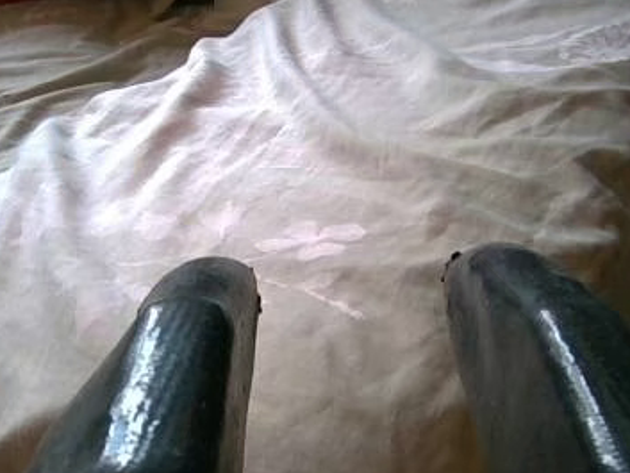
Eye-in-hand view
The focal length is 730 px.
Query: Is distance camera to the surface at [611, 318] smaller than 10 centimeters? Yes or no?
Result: Yes
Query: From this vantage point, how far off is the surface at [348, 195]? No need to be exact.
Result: 33 centimeters
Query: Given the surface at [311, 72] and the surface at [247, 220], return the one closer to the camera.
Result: The surface at [247, 220]
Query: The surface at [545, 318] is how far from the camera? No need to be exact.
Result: 7 centimeters
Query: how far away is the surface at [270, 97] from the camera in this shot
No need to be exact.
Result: 45 centimeters
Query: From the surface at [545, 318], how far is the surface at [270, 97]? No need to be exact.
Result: 39 centimeters
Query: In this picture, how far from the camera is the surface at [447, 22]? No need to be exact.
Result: 52 centimeters
